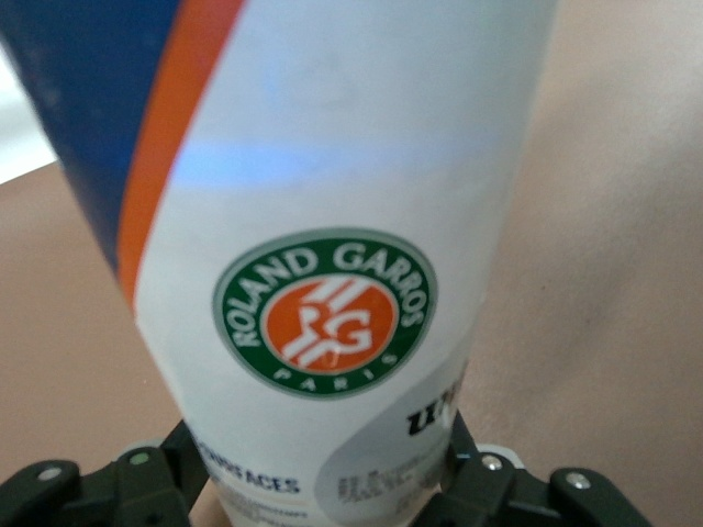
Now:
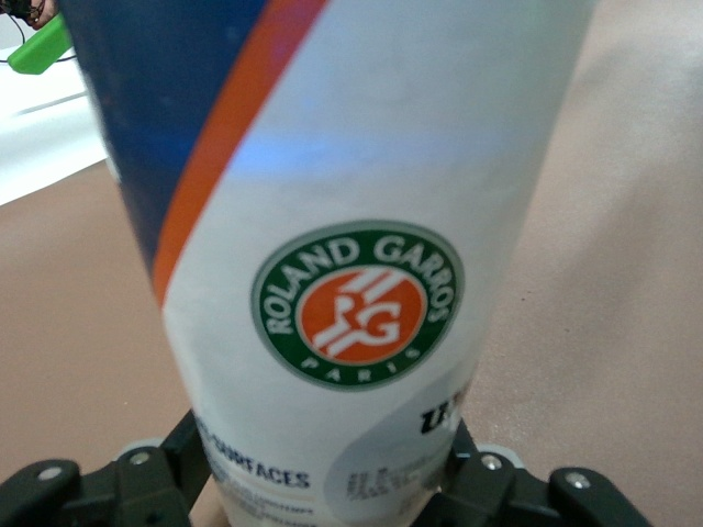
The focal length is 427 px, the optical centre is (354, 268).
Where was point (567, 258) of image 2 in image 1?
[588, 246]
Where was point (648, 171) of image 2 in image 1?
[671, 156]
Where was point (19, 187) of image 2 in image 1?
[19, 162]
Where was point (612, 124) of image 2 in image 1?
[633, 105]
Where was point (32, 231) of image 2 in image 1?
[35, 209]
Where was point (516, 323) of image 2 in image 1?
[537, 313]
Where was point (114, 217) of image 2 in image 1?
hidden
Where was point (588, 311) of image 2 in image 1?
[610, 301]
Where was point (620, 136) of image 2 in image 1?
[641, 118]
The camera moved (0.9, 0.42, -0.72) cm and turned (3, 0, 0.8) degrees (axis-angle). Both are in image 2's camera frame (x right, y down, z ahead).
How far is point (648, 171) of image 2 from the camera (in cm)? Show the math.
In image 1: (671, 156)
Lens distortion: small
Corrected for the turn = (671, 156) rotated by (-3, 0, -0.8) degrees = (666, 175)
Parallax in x = 666 - 648 = 18 px
Pixels from centre = 666 - 354 = 312 px
Depth = (focal length * move right - pixels from centre * move ahead) / parallax = (427 * 0.9 - 312 * (-0.72)) / 18 = (384.3 - (-224.64)) / 18 = 608.94 / 18 = 33.8 cm
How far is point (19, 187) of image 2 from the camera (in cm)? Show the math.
In image 1: (19, 162)
Lens distortion: small
Corrected for the turn = (19, 162) rotated by (-3, 0, -0.8) degrees = (21, 190)
Parallax in y = 190 - 187 = 3 px, too small to triangulate
Estimated depth: about 38.1 cm
